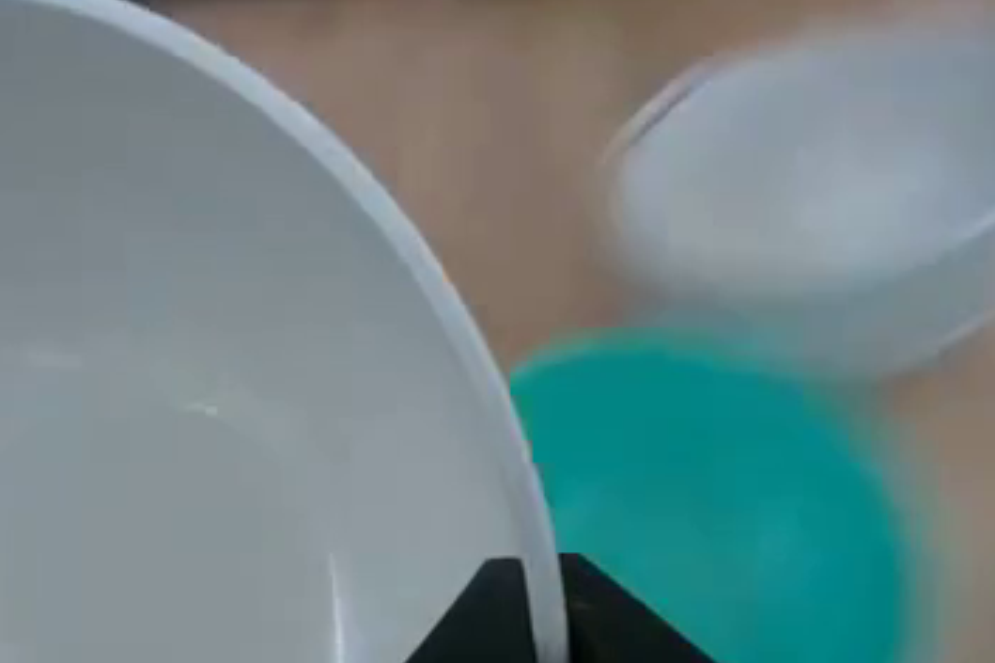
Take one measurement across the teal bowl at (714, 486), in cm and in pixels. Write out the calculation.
Actual span ≈ 14.4 cm
Edges: (535, 359), (911, 634)
Apparent span = √((911 − 535)² + (634 − 359)²) = 466 px
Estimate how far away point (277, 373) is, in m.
0.129
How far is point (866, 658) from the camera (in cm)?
27.3
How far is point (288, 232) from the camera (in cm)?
11.4
